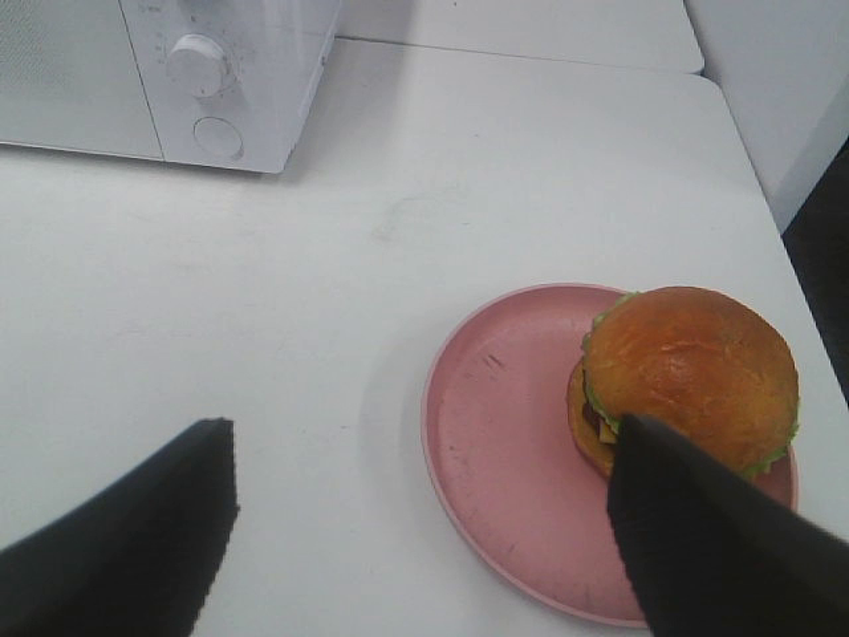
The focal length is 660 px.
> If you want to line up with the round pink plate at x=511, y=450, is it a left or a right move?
Looks like right.
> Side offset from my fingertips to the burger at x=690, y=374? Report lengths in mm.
Close to 133 millimetres to the right.
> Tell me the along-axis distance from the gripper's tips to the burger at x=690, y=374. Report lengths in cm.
Still 18.4 centimetres.
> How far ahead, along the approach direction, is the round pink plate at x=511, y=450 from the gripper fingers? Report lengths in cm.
About 22.9 centimetres, forward only.
